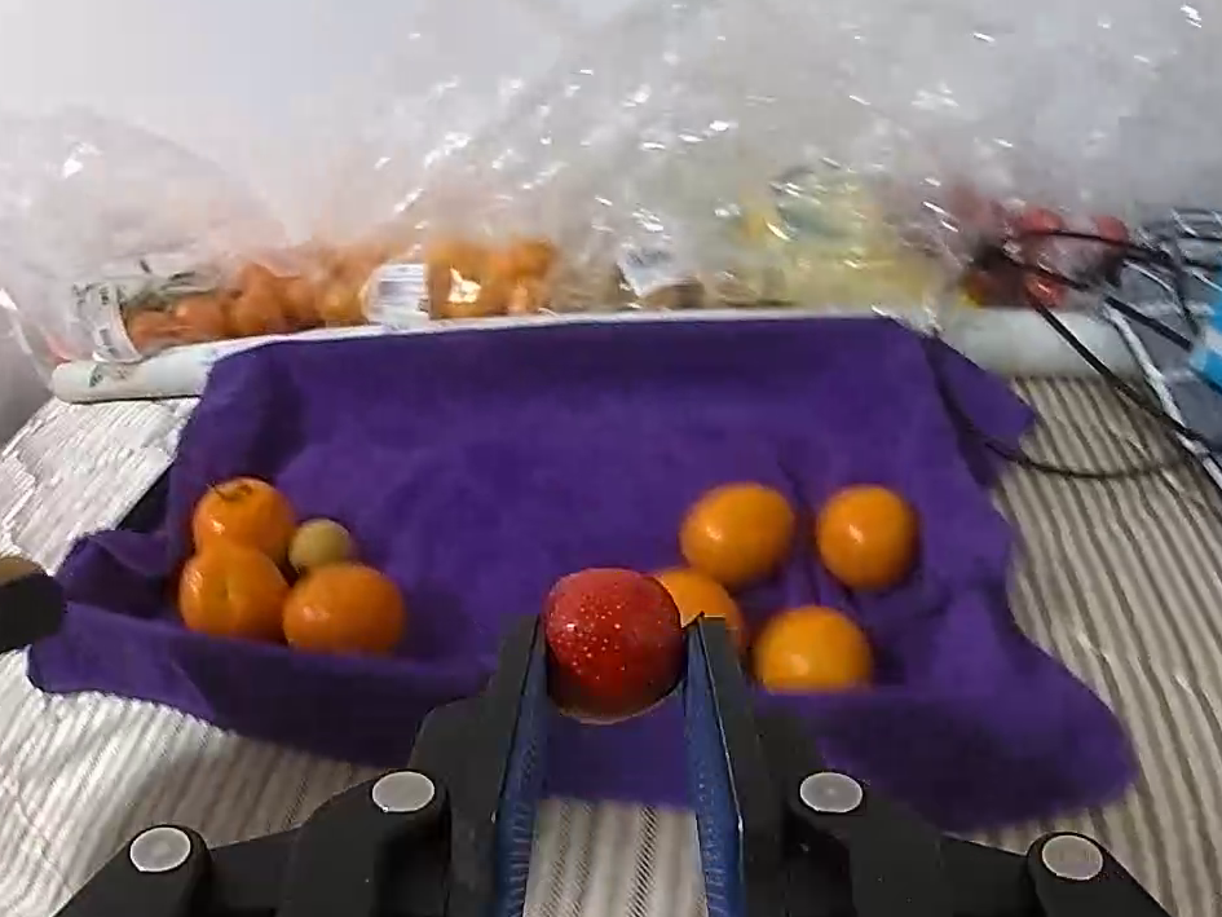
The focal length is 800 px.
Q1. Estimate the width of the red strawberry at (612, 638): is it below 1.8 in? Format: JSON
A1. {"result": true}

Q2. Consider the small greenish fruit at (321, 543). Is the red strawberry at (612, 638) to its right or its left in the image? Format: JSON
A2. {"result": "right"}

Q3. Is the red strawberry at (612, 638) farther from or closer to the camera than the small greenish fruit at (321, 543)? State which. Format: JSON
A3. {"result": "closer"}

Q4. The small greenish fruit at (321, 543) stays where it is. Does the purple towel at (548, 424) need to be moved left or right to reach it? Format: JSON
A4. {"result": "left"}

Q5. The red strawberry at (612, 638) is staying where it is; to get the purple towel at (548, 424) there, must it go farther from the camera or closer to it? Format: JSON
A5. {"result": "closer"}

